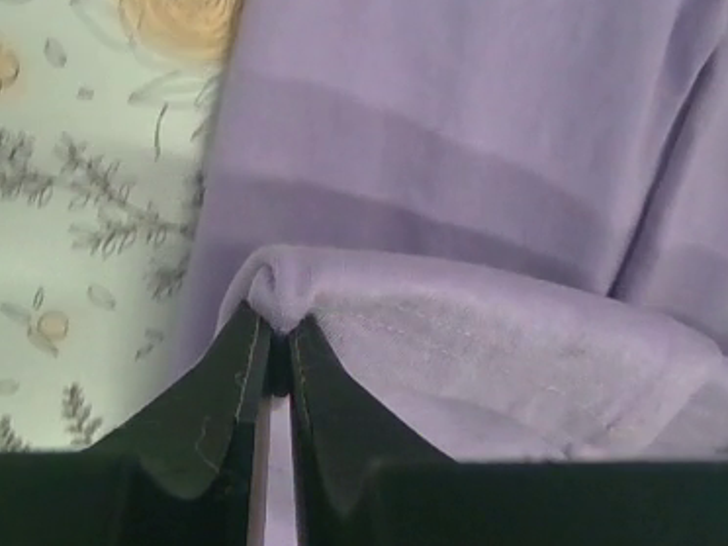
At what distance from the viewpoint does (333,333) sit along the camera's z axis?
15.3 cm

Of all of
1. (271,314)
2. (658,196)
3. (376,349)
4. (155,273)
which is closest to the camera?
(271,314)

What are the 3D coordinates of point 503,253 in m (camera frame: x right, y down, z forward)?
(0.038, -0.006, 0.215)

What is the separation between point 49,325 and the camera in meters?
0.187

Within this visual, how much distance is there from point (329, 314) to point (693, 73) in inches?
5.09

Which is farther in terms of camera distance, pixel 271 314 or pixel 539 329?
pixel 539 329

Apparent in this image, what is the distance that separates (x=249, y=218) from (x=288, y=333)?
69 millimetres

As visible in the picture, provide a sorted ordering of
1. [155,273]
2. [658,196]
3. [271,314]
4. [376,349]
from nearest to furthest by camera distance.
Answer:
1. [271,314]
2. [376,349]
3. [155,273]
4. [658,196]

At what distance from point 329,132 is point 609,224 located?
87 mm

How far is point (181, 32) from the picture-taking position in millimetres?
169

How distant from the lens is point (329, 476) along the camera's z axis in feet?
0.231

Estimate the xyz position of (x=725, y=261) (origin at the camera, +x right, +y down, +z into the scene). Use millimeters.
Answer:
(109, -4, 244)

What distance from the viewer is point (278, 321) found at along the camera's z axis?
13.0 cm

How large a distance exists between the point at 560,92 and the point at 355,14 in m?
0.060

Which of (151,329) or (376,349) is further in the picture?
(151,329)

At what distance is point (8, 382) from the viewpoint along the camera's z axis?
19.0 centimetres

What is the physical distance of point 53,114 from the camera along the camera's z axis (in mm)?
166

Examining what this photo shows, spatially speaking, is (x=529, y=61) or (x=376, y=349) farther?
(x=529, y=61)

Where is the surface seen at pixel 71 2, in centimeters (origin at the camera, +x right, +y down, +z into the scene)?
(-6.3, -5.8, 15.8)

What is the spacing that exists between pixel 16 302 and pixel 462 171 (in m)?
0.118

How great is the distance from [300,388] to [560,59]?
0.439 ft

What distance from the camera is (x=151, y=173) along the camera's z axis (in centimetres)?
18.0

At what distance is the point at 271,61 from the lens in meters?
0.174
